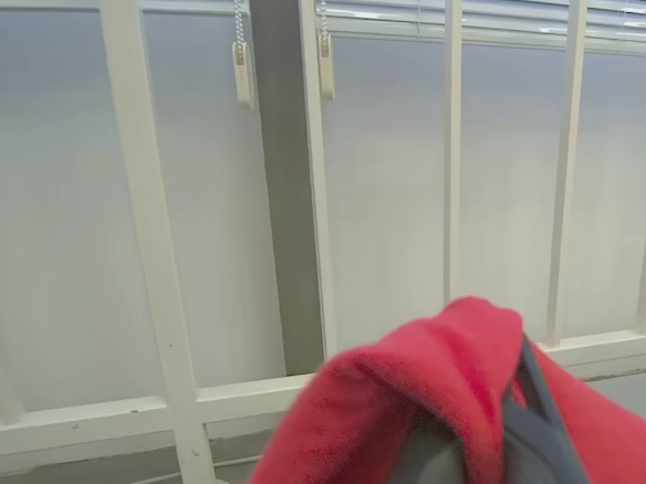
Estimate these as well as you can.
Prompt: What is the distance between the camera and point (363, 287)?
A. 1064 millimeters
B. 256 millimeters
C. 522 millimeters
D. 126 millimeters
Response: A

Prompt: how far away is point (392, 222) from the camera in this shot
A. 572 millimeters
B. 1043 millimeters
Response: B

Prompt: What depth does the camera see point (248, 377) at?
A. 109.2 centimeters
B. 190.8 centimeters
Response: A

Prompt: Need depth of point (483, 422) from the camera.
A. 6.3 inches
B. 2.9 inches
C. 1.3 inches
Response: B

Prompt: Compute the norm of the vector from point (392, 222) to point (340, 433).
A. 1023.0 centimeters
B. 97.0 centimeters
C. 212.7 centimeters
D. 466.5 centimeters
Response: B

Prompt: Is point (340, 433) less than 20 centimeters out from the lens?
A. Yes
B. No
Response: A

